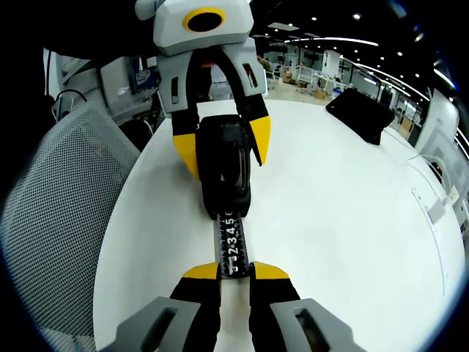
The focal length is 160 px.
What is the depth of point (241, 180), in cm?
13.1
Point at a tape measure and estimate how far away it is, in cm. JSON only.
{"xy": [231, 245], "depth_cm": 12.6}
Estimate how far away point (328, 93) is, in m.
2.874
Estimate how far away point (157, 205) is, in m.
0.178
